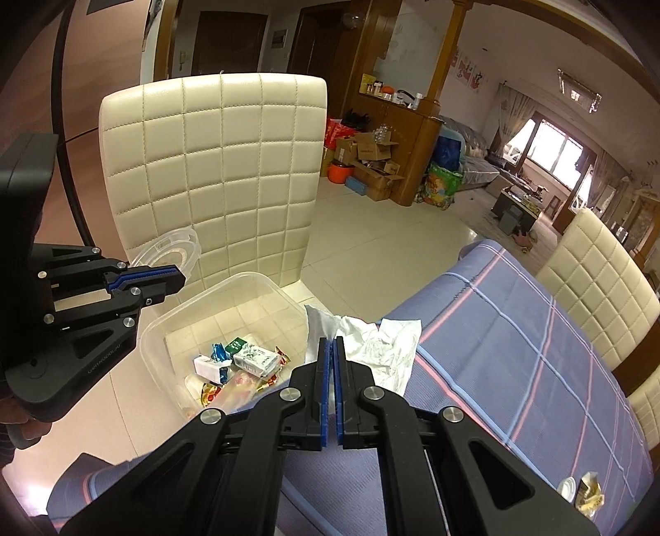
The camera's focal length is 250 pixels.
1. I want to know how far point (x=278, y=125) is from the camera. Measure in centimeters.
36.1cm
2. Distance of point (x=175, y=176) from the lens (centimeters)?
30.8cm
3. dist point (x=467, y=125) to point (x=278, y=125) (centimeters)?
494.9cm
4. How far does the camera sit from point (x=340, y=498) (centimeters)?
13.1cm
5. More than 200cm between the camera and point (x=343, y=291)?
no
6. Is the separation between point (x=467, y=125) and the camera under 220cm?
no
